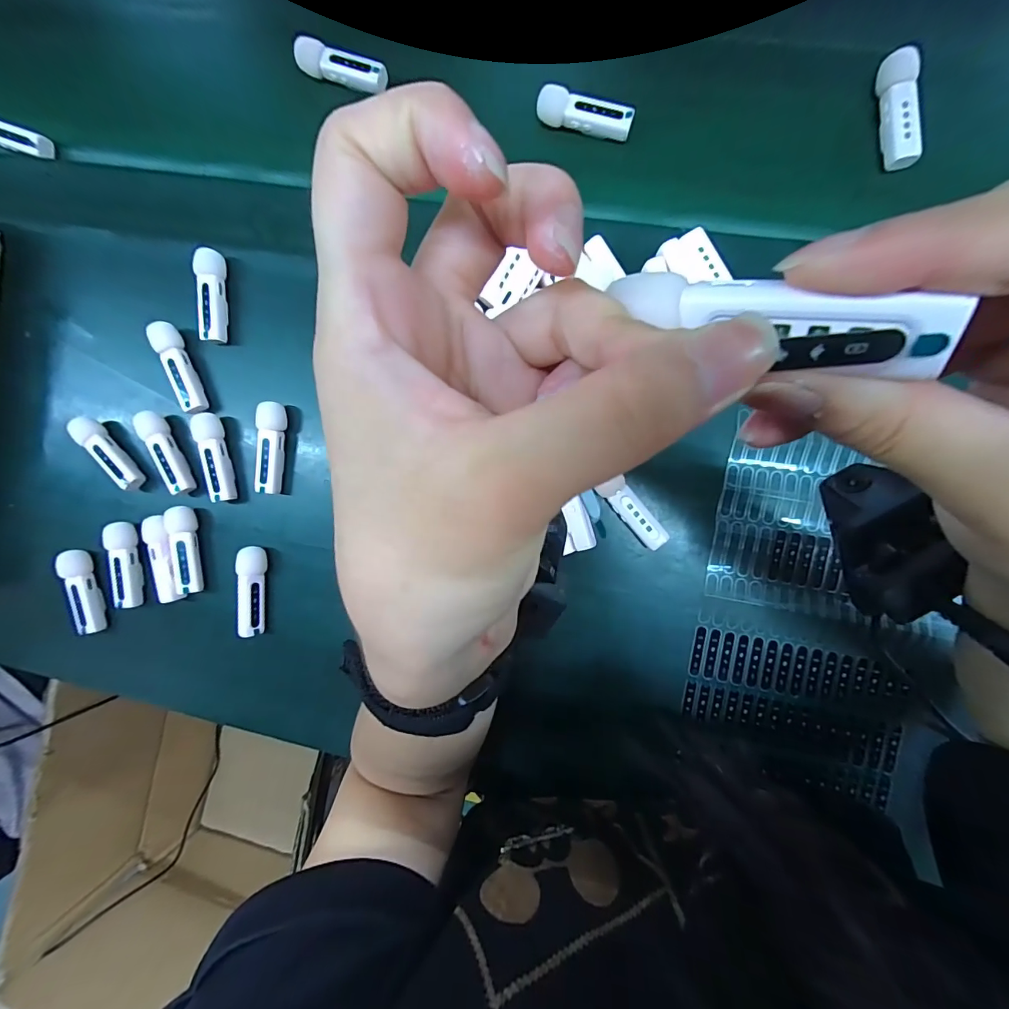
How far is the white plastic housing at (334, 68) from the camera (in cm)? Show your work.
Opposite edges: (293, 50), (387, 84)
Real size ≈ 7.1 cm
Size in pixels = √((387 - 293)² + (84 - 50)²) = 100 px
Focal length ≈ 430 px
Depth = focal length × real size / size in pixels = 430 × 7.1 / 100 = 30.5 cm
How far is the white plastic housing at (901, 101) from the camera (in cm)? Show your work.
Opposite edges: (897, 48), (899, 170)
Real size ≈ 7.5 cm
Size in pixels = √((899 - 897)² + (170 - 48)²) = 122 px
Depth = focal length × real size / size in pixels = 430 × 7.5 / 122 = 26.4 cm
